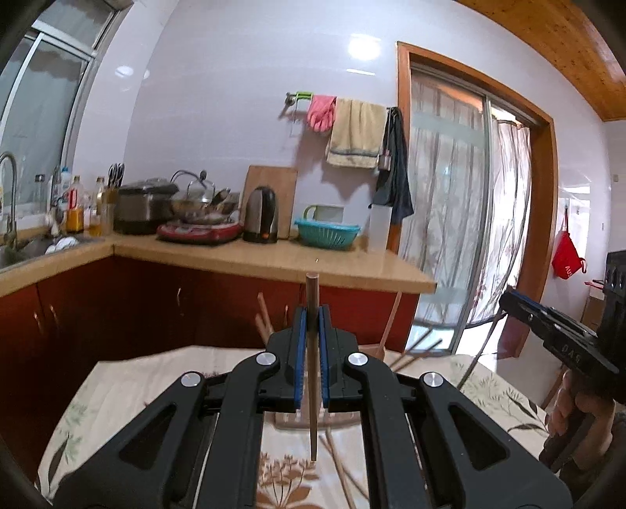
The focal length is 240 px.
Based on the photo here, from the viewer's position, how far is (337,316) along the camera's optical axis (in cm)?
71.3

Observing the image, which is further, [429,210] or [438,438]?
[429,210]

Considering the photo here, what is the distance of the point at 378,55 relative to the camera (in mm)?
1030

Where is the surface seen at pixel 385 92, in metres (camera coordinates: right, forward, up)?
(0.402, 1.080, 0.885)

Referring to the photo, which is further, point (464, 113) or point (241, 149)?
point (464, 113)

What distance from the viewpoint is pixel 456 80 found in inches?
44.35

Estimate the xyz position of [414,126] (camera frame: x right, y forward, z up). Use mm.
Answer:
(668, 1330, 833)

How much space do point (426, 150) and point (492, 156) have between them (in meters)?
0.54

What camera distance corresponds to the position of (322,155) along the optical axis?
1.16m

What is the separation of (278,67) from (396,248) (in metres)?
1.21

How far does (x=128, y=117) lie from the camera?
1.07 meters

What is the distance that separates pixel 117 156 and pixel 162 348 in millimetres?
1260

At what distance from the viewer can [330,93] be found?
1091 mm

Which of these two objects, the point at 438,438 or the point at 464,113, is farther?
the point at 464,113

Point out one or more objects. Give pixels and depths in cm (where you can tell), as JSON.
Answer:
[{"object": "pale slotted utensil basket", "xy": [285, 419], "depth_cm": 33.0}, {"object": "wooden chopstick", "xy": [312, 392]}, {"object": "floral cloth", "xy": [117, 386]}]

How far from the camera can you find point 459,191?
1379 millimetres

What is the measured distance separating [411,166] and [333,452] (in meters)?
1.51

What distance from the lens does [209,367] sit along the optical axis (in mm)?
475
